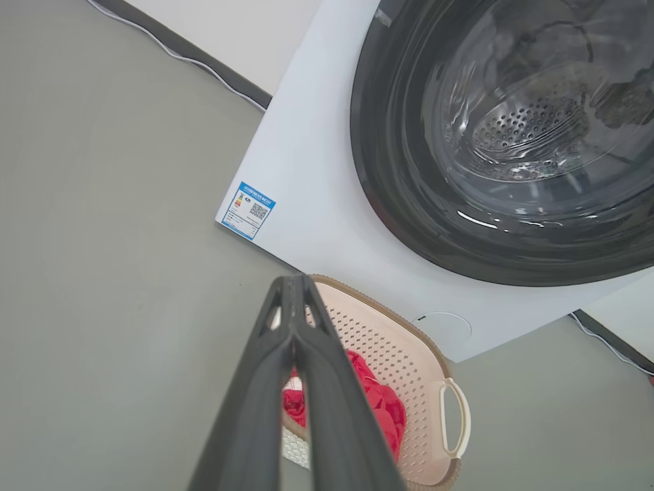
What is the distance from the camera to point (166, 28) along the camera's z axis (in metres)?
0.884

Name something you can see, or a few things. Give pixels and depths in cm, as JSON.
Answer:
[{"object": "basket", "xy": [400, 354], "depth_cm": 55.6}]

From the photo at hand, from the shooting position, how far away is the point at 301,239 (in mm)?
591

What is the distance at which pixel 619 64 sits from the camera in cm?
38.3

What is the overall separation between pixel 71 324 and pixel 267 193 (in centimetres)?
32.3

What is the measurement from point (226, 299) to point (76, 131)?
0.400 metres

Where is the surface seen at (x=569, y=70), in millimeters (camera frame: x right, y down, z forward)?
(271, -196, 402)

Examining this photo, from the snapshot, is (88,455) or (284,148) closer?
(88,455)

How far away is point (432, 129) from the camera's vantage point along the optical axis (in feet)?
1.487

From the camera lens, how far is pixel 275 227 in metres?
0.584

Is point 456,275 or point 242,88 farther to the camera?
point 242,88

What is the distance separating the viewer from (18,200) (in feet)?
1.395

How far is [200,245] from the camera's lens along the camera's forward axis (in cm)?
57.0

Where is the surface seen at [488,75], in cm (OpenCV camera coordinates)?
(19.2, -20.3, 42.7)

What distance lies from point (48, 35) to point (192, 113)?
1.077ft

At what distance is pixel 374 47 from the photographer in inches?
15.17

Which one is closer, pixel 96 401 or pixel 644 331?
pixel 96 401

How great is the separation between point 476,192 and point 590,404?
93.4 cm
